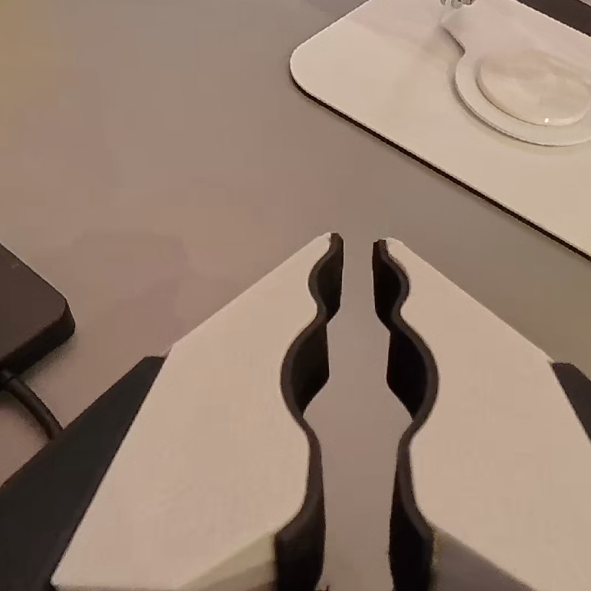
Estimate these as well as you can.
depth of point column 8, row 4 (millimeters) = 340
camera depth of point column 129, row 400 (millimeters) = 90
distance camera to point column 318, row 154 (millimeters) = 292
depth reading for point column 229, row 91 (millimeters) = 314
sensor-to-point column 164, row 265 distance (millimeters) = 249
